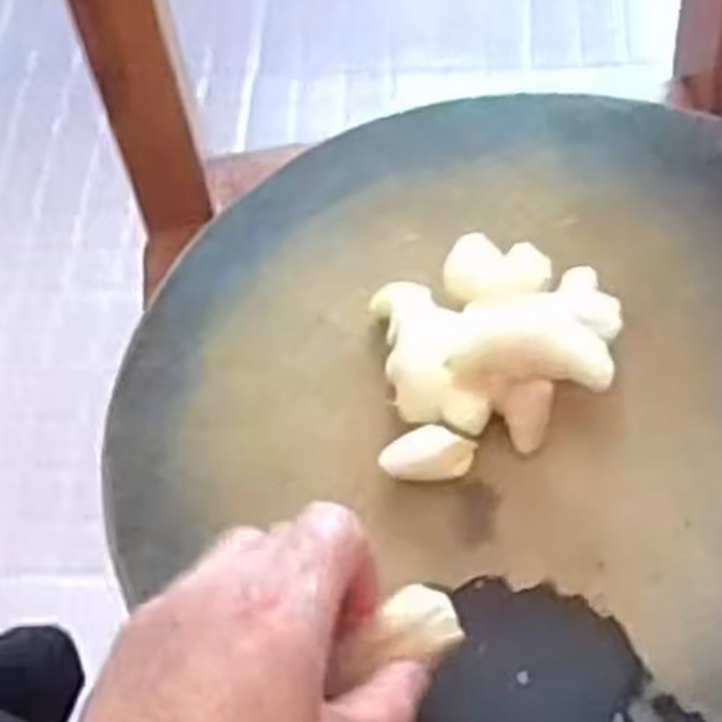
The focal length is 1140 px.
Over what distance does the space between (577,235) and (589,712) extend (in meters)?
0.223

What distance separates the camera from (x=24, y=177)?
48.66 inches

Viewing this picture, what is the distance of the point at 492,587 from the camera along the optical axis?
423 mm

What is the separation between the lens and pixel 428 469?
44.0cm

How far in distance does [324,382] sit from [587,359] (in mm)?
114

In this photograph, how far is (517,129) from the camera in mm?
563

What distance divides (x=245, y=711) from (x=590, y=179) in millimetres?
321

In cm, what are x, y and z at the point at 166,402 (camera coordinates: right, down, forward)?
(-8.2, 1.8, 48.9)

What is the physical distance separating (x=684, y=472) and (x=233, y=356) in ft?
0.644

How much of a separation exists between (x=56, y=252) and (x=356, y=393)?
0.763 m

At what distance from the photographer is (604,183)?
537 millimetres

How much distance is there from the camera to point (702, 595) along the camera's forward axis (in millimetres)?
410

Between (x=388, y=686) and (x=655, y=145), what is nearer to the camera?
(x=388, y=686)

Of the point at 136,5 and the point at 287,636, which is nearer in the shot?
the point at 287,636

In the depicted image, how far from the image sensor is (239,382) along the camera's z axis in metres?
0.490

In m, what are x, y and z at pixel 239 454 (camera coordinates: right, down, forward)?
(-0.049, 0.038, 0.466)

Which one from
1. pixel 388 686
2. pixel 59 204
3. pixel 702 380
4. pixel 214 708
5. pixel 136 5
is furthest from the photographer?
pixel 59 204

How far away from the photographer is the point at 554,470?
449 mm

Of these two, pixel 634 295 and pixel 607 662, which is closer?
pixel 607 662

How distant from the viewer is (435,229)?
52.4 cm

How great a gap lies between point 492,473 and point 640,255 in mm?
130

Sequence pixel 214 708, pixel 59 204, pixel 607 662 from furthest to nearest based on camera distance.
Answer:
pixel 59 204 > pixel 607 662 > pixel 214 708

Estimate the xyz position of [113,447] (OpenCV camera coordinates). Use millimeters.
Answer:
(-102, 36, 478)
